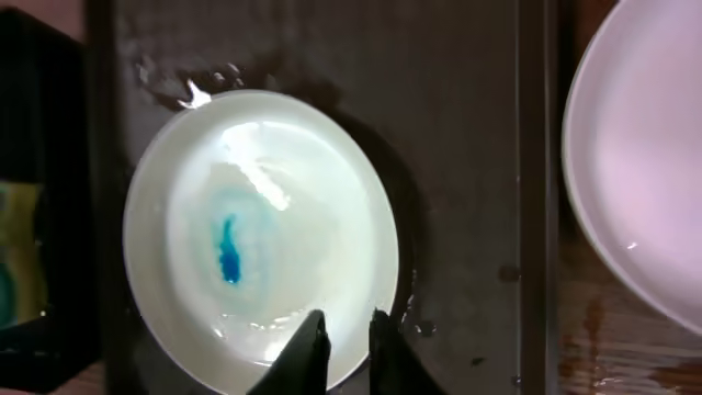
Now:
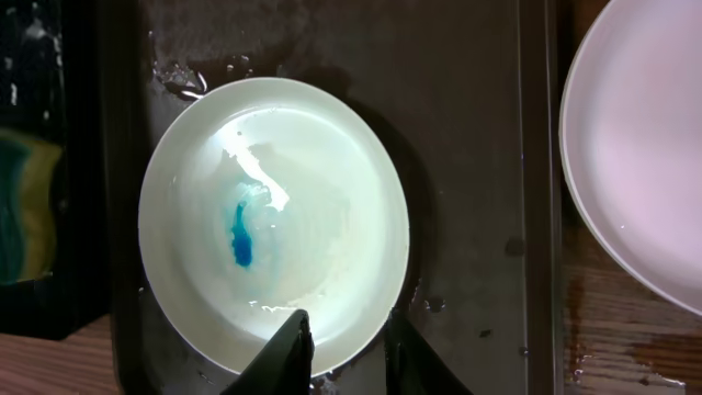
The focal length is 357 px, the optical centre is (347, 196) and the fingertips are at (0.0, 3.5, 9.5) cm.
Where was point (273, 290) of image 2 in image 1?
[262, 308]
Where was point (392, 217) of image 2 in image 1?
[381, 236]
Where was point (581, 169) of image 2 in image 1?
[587, 182]
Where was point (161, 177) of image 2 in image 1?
[147, 192]
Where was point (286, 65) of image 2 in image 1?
[276, 75]
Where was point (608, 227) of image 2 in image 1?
[615, 246]
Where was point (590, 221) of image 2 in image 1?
[595, 238]
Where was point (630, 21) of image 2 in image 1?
[638, 30]
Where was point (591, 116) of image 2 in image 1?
[597, 128]
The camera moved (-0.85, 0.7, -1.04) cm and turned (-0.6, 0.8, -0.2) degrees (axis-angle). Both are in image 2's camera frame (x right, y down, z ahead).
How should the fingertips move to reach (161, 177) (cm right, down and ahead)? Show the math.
In image 1: (147, 192)
Lens distortion: small
Corrected for the turn = (147, 192) rotated by (0.6, -0.8, 0.2) degrees = (140, 188)
Parallax in x = 140 - 161 = -21 px
Pixels from centre = 140 - 347 = -207 px
Depth = (focal length * move right - pixels from centre * move ahead) / parallax = (357 * (-0.85) - (-207) * (-1.04)) / (-21) = (-303.45 - 215.28) / (-21) = -518.73 / (-21) = 24.7 cm
Right of the camera = (x - centre x) * depth / focal length = (161 - 347) * 24.7 / 357 = -12.9 cm
Down from the camera = (y - centre y) * depth / focal length = (177 - 196) * 24.7 / 357 = -1.3 cm
From the fingertips = (right, down, depth) - fingertips = (-12.9, -1.3, 24.7) - (0.0, 3.5, 9.5) = (-12.9, -4.8, 15.2) cm
Is that point where the fingertips would close? no
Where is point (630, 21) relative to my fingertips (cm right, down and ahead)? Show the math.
In image 1: (638, 30)
Lens distortion: small
Corrected for the turn = (638, 30) rotated by (0.6, -0.8, 0.2) degrees = (632, 28)
Parallax in y = 28 - 21 = 7 px, too small to triangulate
Depth ~ 16.4 cm
Right of the camera = (x - centre x) * depth / focal length = (630 - 347) * 16.4 / 357 = 13.0 cm
Down from the camera = (y - centre y) * depth / focal length = (21 - 196) * 16.4 / 357 = -8.0 cm
From the fingertips = (right, down, depth) - fingertips = (13.0, -8.0, 16.4) - (0.0, 3.5, 9.5) = (13.0, -11.5, 6.9) cm
Is that point where the fingertips would close? no
